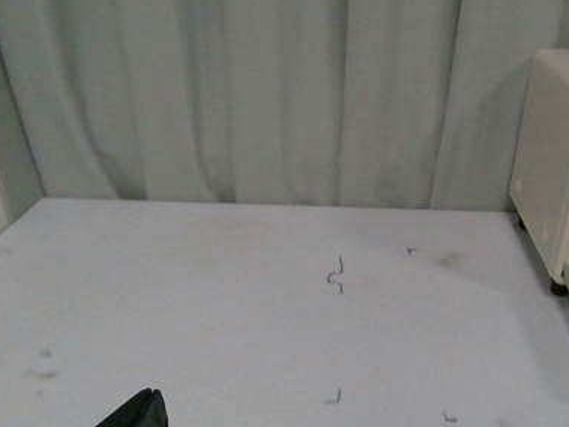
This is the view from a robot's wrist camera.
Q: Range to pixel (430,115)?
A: roughly 66.4 centimetres
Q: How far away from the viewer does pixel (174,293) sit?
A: roughly 58.3 centimetres
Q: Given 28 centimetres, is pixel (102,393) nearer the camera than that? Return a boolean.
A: false
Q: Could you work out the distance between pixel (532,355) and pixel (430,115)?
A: roughly 29.9 centimetres
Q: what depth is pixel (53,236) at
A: roughly 69.6 centimetres
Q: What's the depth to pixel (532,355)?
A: roughly 47.3 centimetres
